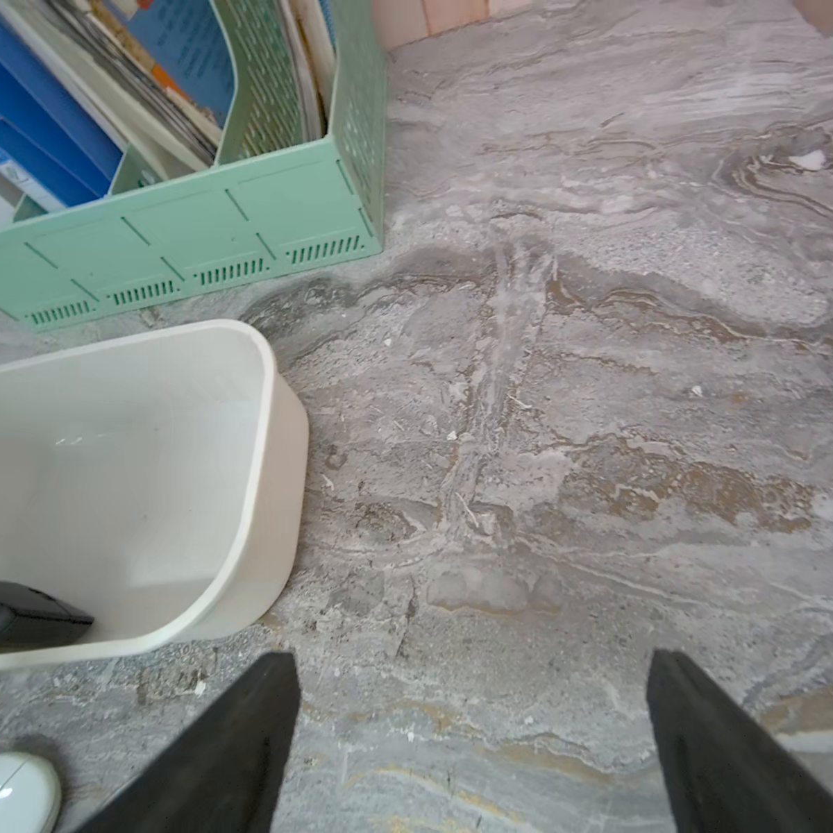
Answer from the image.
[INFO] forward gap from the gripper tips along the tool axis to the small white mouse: 59 millimetres
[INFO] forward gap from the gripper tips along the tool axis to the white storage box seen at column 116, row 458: 215 millimetres
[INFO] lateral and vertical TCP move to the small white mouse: 230 millimetres to the left and 170 millimetres down
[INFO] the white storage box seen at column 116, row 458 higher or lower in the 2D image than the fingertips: higher
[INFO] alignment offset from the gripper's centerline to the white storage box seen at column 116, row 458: 256 millimetres to the left and 87 millimetres down
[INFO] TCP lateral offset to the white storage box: 256 millimetres to the left
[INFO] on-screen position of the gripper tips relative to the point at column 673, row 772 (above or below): above
